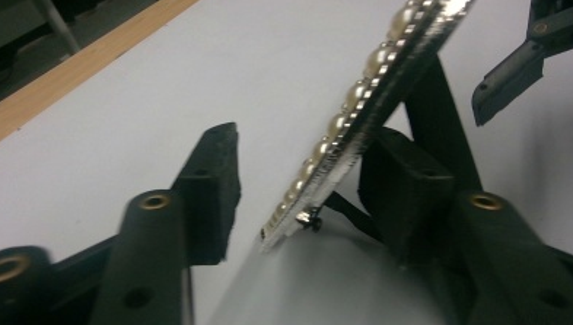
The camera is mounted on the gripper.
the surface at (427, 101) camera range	13.2 centimetres
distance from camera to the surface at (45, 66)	152.5 centimetres
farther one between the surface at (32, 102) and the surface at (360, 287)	the surface at (32, 102)
